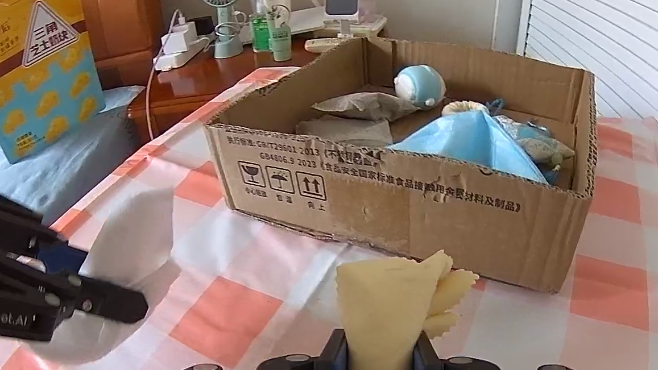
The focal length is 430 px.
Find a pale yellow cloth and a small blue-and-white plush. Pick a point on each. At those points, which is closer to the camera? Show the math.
Pale yellow cloth: at (389, 300), depth ≈ 14.3 cm
Small blue-and-white plush: at (421, 85), depth ≈ 37.7 cm
Comparison: 14.3 < 37.7
Closer to the camera: pale yellow cloth
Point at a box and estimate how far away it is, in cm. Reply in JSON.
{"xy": [503, 226], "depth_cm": 22.3}
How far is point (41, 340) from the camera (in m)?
0.122
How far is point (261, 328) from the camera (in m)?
0.237
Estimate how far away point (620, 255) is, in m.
0.273
